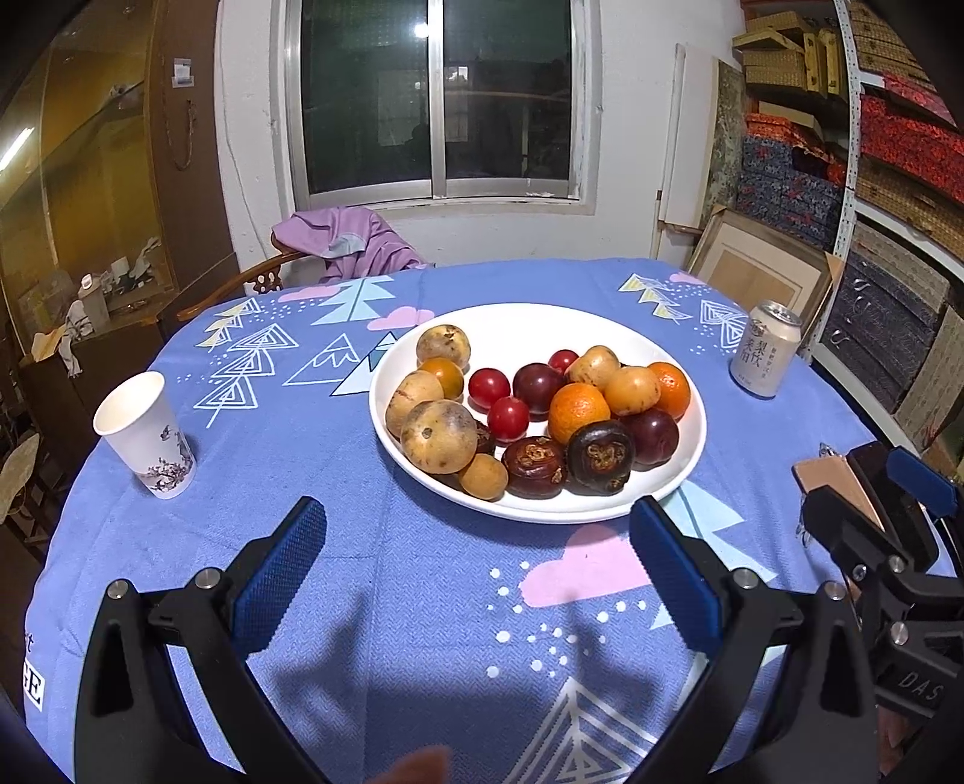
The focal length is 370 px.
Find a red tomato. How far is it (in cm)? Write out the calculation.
Location: (487, 385)
Endpoints: (469, 398), (504, 375)
Apparent size = √((504 - 469)² + (398 - 375)²) = 42 px
Actual size ≈ 3.1 cm
Distance from the camera = focal length · actual size / apparent size = 370 · 3.1 / 42 = 27.3 cm
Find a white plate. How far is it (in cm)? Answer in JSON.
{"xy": [513, 336], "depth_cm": 36.2}
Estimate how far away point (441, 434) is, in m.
0.193
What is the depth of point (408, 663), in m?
0.149
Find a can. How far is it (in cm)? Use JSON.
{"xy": [771, 338], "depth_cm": 27.2}
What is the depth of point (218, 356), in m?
0.375
